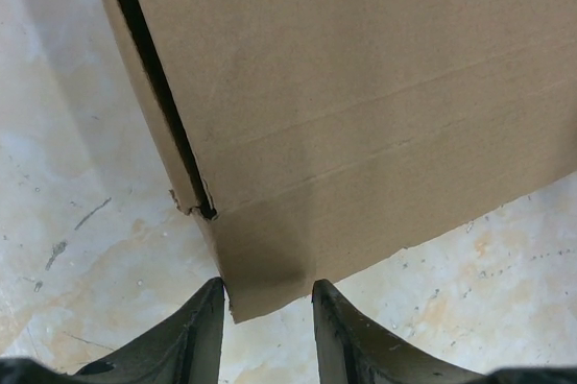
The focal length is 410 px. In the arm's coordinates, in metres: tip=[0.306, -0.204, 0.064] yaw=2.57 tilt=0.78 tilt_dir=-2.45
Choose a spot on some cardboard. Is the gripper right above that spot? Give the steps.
Cardboard: at (334, 127)
Spot straight below the gripper: (271, 288)
Offset right in the image ≈ 0.018 m
Offset up in the image ≈ 0.057 m
Image right, in the arm's axes = (cos(yaw), sin(yaw)) = (cos(2.57), sin(2.57)) = (-0.841, 0.541)
Image up, in the arm's axes = (-sin(yaw), cos(yaw)) = (-0.541, -0.841)
Move = offset right · image right + offset up · image up = 0.018 · (-0.841, 0.541) + 0.057 · (-0.541, -0.841) = (-0.046, -0.038) m
Goal = tip + move = (0.306, -0.204) + (-0.046, -0.038) = (0.260, -0.242) m
Distance to move = √((-0.046)² + (-0.038)²) = 0.060 m
Lined up (within 0.02 m)? 0.060 ≥ 0.02, so no
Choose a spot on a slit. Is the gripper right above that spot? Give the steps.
Slit: at (207, 211)
Spot straight below the gripper: (271, 288)
Offset right in the image ≈ -0.024 m
Offset up in the image ≈ 0.031 m
Image right, in the arm's axes = (cos(yaw), sin(yaw)) = (cos(2.57), sin(2.57)) = (-0.841, 0.541)
Image up, in the arm's axes = (-sin(yaw), cos(yaw)) = (-0.541, -0.841)
Move = offset right · image right + offset up · image up = -0.024 · (-0.841, 0.541) + 0.031 · (-0.541, -0.841) = (0.003, -0.039) m
Goal = tip + move = (0.306, -0.204) + (0.003, -0.039) = (0.309, -0.243) m
Distance to move = √(0.003² + (-0.039)²) = 0.039 m
Lined up (within 0.02 m)? 0.039 ≥ 0.02, so no
